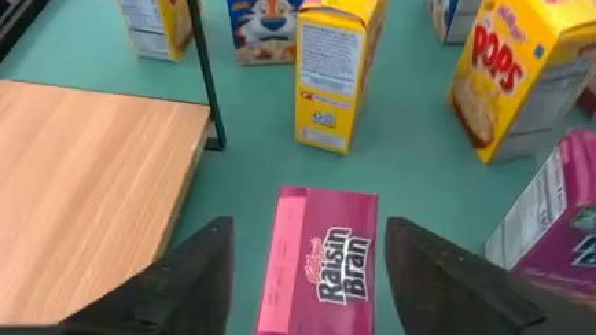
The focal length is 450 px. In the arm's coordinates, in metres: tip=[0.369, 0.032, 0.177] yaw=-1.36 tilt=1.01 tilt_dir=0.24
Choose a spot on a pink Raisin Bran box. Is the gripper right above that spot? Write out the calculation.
Pink Raisin Bran box: at (319, 271)
Going straight down, the gripper lands at: (310, 314)
Gap right in the image: about 0.004 m
Gap up in the image: about 0.015 m
Image right, in the arm's axes = (cos(yaw), sin(yaw)) = (cos(-1.36), sin(-1.36)) = (0.209, -0.978)
Image up, in the arm's axes = (-sin(yaw), cos(yaw)) = (0.978, 0.209)
Move = gap right * image right + gap up * image up = 0.004 * (0.209, -0.978) + 0.015 * (0.978, 0.209) = (0.016, -0.001) m
Goal = tip + move = (0.369, 0.032) + (0.016, -0.001) = (0.385, 0.031) m
Length of the move = sqrt(0.016^2 + (-0.001)^2) = 0.016 m
Lined up (within 0.02 m)? 0.016 < 0.02, so yes
